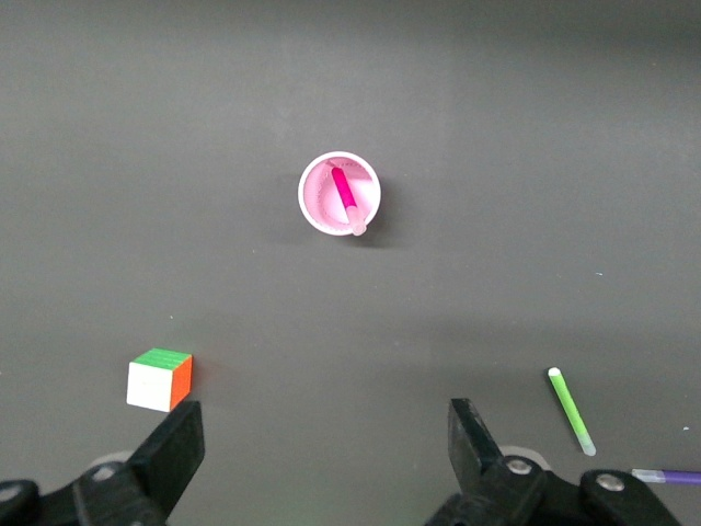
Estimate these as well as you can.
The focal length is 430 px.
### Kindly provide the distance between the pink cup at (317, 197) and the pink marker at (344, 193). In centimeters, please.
5.3 cm

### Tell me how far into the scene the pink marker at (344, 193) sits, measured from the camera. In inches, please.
19.2 in

